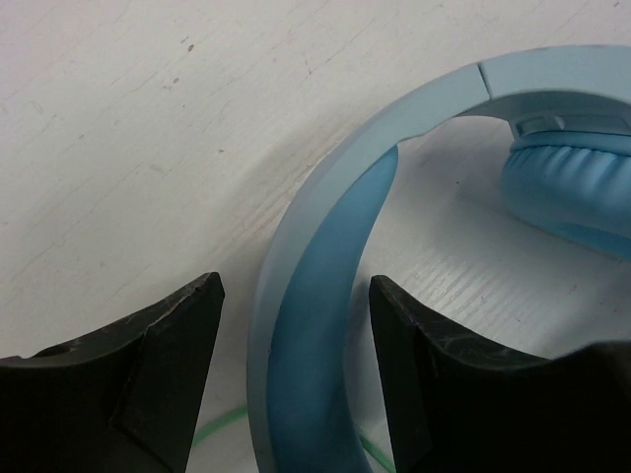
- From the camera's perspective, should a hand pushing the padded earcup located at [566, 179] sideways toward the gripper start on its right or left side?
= right
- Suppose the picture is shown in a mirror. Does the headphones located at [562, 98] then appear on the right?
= no
